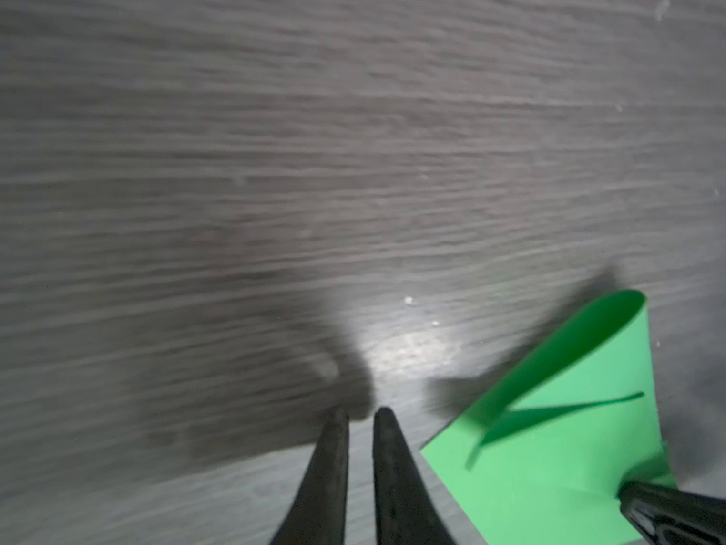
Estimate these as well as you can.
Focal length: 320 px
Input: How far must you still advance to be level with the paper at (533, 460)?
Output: 1.8 cm
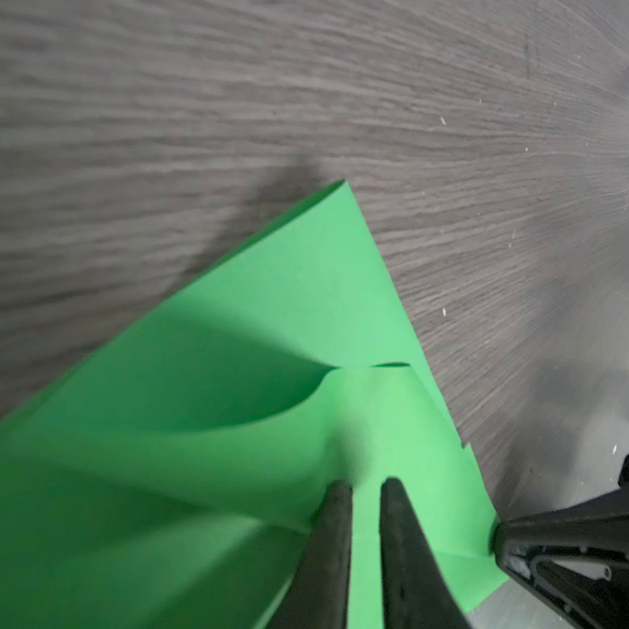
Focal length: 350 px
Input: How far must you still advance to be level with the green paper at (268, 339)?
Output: 0.7 cm
